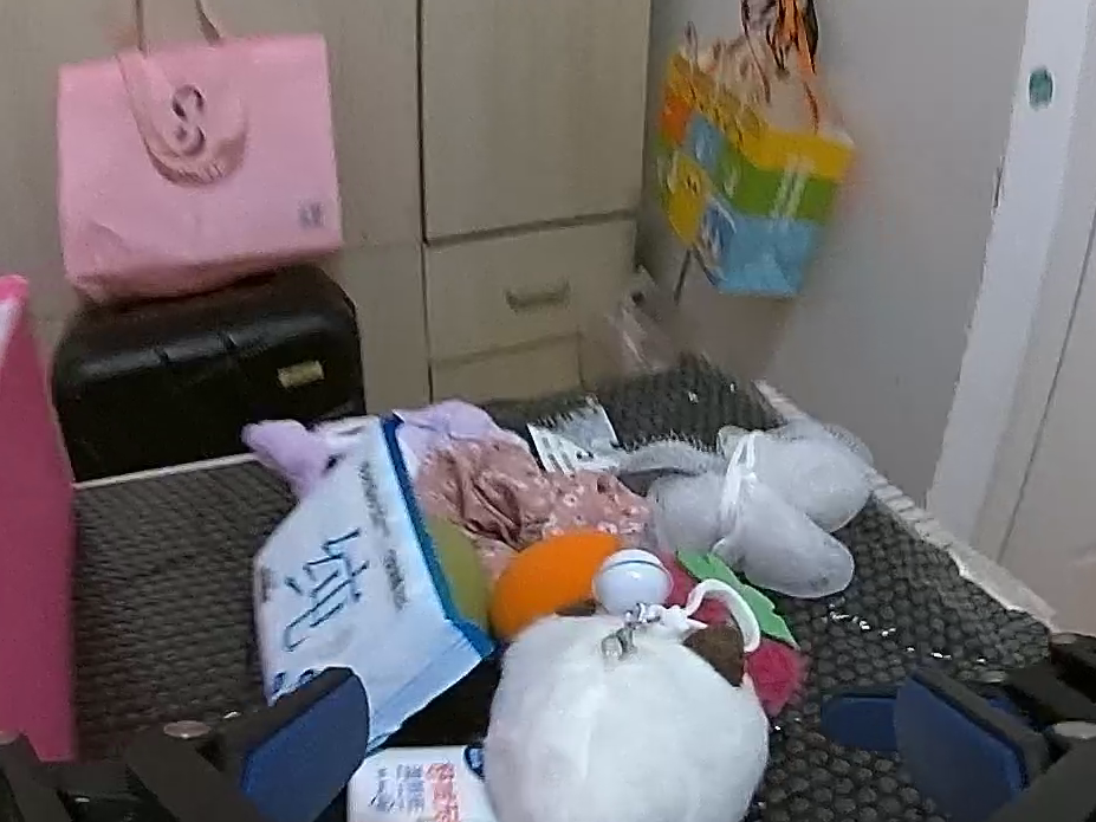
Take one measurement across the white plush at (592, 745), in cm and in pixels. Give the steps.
Actual span ≈ 6.9 cm
Edges: (493, 707), (749, 805)
Span in pixels = sqrt((749 - 493)^2 + (805 - 707)^2) = 274 px
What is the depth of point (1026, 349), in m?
0.832
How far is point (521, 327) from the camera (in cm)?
130.8
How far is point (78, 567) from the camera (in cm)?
32.0
